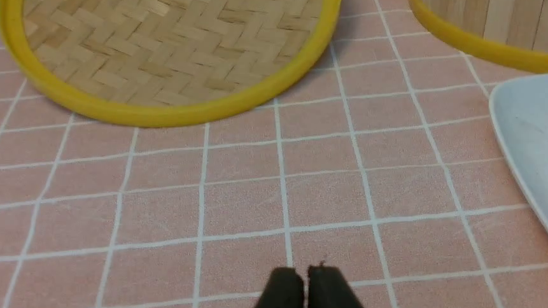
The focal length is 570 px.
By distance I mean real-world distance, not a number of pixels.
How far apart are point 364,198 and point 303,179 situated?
3.9cm

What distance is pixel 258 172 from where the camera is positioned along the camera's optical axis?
0.35m

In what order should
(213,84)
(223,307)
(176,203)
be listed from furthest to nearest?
(213,84), (176,203), (223,307)

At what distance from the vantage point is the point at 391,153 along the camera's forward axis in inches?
13.81

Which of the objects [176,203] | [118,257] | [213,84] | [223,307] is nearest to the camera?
[223,307]

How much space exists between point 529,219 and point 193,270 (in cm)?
17.9

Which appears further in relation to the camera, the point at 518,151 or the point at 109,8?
the point at 109,8

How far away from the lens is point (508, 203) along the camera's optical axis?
31.2cm

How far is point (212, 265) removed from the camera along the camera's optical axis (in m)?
0.30

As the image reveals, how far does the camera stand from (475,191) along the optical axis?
1.051 feet

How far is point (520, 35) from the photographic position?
1.291 feet

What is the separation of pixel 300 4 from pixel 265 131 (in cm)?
13.0

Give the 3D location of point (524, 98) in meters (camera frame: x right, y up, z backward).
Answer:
(0.154, 0.034, -0.349)

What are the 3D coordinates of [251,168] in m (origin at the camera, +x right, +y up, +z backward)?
(-0.014, -0.009, -0.350)

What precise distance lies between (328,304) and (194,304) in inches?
7.70

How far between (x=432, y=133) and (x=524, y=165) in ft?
0.20

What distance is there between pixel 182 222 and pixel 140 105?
111 millimetres

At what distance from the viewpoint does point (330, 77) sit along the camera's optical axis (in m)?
0.42

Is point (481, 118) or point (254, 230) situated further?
point (481, 118)

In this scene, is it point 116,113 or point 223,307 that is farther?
point 116,113

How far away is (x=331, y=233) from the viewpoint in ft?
1.00

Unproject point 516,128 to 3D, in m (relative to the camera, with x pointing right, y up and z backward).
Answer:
(0.144, 0.015, -0.338)

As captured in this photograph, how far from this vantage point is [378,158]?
13.69 inches
